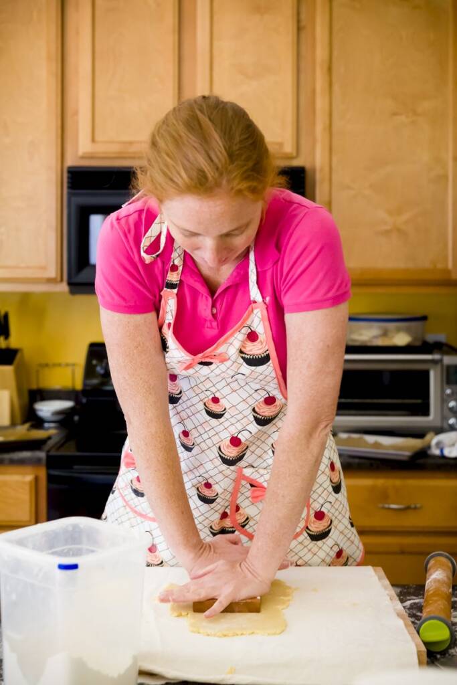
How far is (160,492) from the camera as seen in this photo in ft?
4.25

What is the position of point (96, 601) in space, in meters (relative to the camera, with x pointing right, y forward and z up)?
(-0.14, 0.87, -0.27)

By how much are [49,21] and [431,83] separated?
1237 mm

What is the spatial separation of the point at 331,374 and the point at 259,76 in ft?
5.43

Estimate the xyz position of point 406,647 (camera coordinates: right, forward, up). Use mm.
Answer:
(225, 1047, -387)

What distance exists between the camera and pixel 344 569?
4.32ft

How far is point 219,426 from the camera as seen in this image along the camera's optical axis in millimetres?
1474

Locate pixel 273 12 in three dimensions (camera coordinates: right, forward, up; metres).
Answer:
(0.14, 2.62, 1.04)

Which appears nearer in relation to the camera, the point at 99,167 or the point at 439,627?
the point at 439,627

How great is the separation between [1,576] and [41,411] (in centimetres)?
194

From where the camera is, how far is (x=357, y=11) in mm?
2621

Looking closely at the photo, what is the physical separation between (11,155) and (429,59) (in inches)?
54.0

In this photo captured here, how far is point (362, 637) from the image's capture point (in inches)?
42.8

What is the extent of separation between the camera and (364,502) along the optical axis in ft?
8.04

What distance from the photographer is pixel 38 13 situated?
266cm

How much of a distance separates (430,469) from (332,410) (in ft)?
4.19

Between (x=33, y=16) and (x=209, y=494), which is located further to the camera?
(x=33, y=16)

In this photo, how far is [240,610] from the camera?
117 cm

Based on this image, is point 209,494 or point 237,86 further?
point 237,86

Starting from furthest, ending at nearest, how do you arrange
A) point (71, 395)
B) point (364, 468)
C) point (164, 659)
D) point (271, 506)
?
point (71, 395), point (364, 468), point (271, 506), point (164, 659)

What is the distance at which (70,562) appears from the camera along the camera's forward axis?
85 cm

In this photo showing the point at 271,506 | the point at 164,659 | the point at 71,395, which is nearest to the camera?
the point at 164,659

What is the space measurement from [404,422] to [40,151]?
147 cm
